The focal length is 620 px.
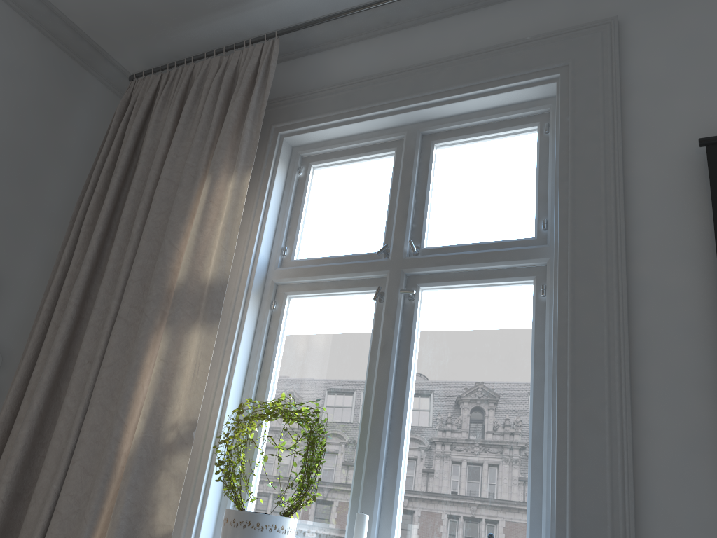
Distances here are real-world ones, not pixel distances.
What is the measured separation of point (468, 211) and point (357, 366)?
0.64 meters

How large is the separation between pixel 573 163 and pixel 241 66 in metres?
1.34

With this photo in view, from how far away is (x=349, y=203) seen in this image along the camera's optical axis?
7.64 feet

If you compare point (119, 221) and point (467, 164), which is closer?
point (467, 164)

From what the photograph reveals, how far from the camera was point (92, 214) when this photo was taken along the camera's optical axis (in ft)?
7.94

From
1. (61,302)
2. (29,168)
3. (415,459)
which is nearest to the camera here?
(415,459)

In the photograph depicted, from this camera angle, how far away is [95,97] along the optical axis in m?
2.91

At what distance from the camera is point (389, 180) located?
2284mm

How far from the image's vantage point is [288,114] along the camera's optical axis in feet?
8.09

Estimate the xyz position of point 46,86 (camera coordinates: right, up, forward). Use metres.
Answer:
(-1.35, 0.84, 2.68)

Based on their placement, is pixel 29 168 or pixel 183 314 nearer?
pixel 183 314

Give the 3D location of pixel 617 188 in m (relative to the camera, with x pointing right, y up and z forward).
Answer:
(0.71, 0.25, 1.71)

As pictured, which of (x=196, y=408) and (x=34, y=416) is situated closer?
(x=196, y=408)

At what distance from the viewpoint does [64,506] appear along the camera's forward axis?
72.1 inches

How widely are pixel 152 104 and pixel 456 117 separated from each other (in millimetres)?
1291

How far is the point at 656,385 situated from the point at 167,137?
6.21ft

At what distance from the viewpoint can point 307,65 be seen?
2.57m

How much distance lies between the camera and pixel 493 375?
5.95 feet

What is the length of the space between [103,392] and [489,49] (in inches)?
67.1

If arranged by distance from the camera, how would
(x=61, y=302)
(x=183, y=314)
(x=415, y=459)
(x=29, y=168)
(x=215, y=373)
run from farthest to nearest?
1. (x=29, y=168)
2. (x=61, y=302)
3. (x=215, y=373)
4. (x=183, y=314)
5. (x=415, y=459)

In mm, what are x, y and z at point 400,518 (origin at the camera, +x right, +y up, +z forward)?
(119, -678, 1771)

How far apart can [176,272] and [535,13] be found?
1501 millimetres

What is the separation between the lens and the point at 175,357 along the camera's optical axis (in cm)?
192
